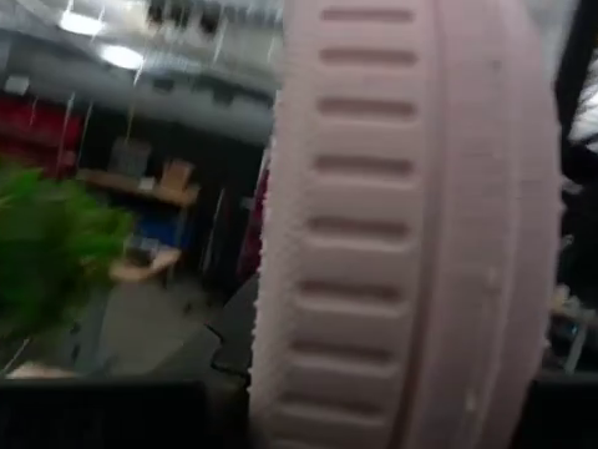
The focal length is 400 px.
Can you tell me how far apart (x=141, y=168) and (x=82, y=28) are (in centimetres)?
180.6

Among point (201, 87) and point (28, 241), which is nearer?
point (28, 241)

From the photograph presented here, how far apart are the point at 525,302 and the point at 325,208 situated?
31 mm

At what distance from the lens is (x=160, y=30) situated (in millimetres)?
4800

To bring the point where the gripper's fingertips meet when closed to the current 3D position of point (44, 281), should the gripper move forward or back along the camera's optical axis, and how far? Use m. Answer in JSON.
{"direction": "forward", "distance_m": 0.172}

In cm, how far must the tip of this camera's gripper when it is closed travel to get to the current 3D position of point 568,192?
35.2

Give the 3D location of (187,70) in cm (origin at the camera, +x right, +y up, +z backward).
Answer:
(-138.0, 189.5, -488.1)

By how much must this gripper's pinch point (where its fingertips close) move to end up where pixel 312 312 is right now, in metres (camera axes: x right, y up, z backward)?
(0.001, 0.008, 0.055)

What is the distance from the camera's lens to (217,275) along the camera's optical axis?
489.7cm

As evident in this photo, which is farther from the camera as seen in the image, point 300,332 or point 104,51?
point 104,51

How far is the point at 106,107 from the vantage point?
4763 millimetres

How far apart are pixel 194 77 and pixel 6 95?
2251 mm

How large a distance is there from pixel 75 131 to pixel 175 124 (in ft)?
3.961

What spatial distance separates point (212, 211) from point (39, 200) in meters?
4.871

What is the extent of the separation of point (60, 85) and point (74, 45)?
19.93 inches

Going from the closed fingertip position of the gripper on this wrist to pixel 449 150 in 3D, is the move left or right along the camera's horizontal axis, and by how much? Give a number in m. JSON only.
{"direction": "right", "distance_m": 0.020}

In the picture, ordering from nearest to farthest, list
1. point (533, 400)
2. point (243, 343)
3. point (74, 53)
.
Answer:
point (533, 400) < point (243, 343) < point (74, 53)

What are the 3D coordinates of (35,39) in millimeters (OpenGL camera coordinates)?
(-3148, 2214, -4552)

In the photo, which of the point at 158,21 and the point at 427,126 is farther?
the point at 158,21

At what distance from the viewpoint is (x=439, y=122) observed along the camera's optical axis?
57 mm

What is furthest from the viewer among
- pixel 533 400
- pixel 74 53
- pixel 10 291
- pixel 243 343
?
pixel 74 53

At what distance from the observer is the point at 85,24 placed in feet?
15.251

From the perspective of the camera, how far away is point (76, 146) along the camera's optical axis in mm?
4725

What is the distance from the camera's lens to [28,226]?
0.280 metres

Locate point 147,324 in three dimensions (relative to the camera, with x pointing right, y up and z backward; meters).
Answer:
(-1.305, -0.863, -3.359)

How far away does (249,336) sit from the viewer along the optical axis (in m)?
0.070

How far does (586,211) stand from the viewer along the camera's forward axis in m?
0.356
